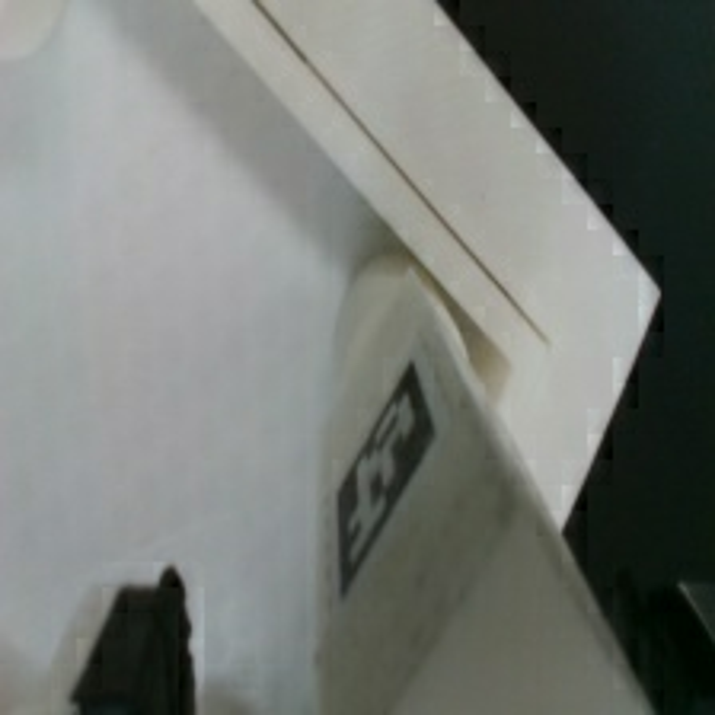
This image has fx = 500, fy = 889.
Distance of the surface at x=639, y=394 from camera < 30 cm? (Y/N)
Y
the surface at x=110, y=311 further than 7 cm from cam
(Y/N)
Y
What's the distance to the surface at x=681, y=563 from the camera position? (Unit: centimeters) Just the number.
17
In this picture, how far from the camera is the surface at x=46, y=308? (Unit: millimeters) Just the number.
138
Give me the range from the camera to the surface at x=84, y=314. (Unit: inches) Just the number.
5
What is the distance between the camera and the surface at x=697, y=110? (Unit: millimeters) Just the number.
145
